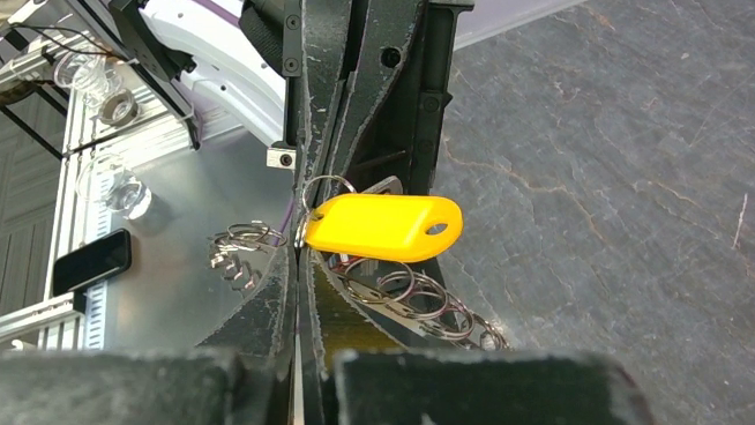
Input: How broad is the yellow tag at x=400, y=228?
Output: 0.7 in, roughly.
